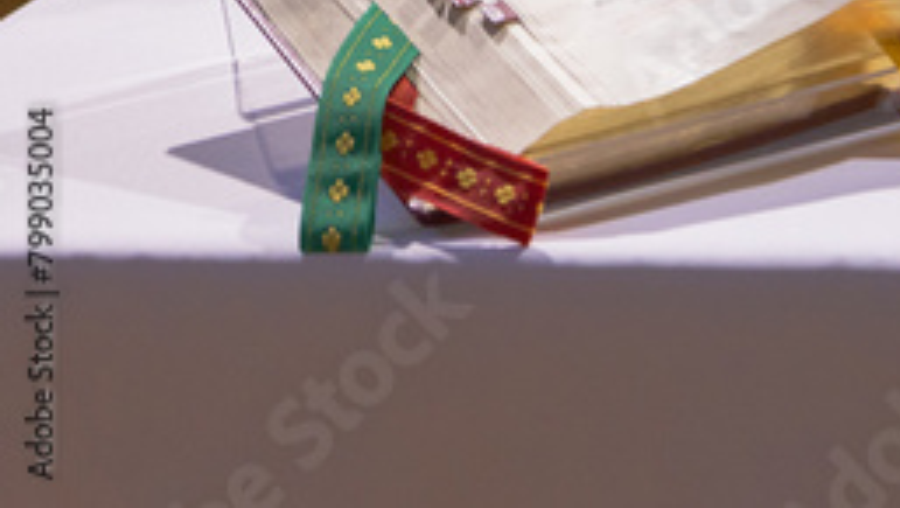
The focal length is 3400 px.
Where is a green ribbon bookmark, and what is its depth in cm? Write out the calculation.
Location: (351, 138)
Edge pixels: (327, 250), (379, 8)
Size in pixels = √((379 − 327)² + (250 − 8)²) = 248 px
Physical size ≈ 8.5 cm
Distance = focal length × physical size ÷ size in pixels = 3400 × 8.5 ÷ 248 = 116.5 cm
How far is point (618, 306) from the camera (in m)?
1.127
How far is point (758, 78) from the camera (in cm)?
118.9
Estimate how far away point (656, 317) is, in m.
1.127
